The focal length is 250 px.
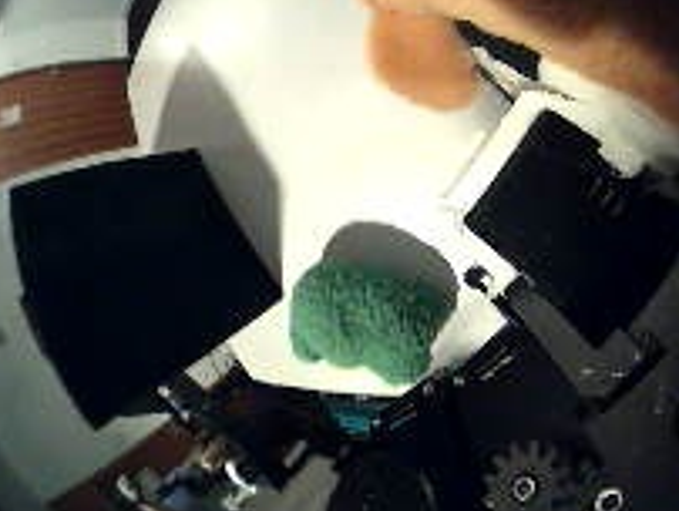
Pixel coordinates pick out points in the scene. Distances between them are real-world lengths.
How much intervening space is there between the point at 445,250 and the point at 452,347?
0.110m

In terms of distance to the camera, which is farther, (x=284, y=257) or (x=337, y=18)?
(x=284, y=257)

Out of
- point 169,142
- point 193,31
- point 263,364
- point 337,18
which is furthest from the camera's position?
point 263,364

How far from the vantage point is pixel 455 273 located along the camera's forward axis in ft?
0.695

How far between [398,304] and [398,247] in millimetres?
63

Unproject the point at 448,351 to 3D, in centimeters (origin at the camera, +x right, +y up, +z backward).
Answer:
(11.2, -10.4, -24.8)

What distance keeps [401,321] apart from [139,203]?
1.044 ft

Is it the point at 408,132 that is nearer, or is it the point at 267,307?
the point at 408,132

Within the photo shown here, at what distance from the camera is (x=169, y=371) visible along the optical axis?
0.221 metres

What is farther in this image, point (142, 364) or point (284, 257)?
point (284, 257)

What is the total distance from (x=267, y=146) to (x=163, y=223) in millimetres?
160

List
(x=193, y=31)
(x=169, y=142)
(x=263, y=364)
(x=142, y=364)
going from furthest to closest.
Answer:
(x=263, y=364), (x=169, y=142), (x=193, y=31), (x=142, y=364)

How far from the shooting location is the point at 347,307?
19.3 cm

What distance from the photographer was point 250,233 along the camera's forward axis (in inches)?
13.59

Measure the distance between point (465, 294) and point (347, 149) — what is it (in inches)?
6.72

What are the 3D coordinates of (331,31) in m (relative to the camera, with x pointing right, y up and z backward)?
(-0.011, 0.202, -0.177)

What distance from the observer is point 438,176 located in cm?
18.6

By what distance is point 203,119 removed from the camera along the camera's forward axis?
0.315m

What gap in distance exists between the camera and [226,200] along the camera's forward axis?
1.138 feet

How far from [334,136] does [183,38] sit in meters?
0.354

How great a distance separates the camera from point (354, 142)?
212 millimetres

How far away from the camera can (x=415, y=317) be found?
7.27 inches

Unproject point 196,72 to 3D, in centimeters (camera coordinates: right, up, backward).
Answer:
(-22.1, 26.4, -28.9)
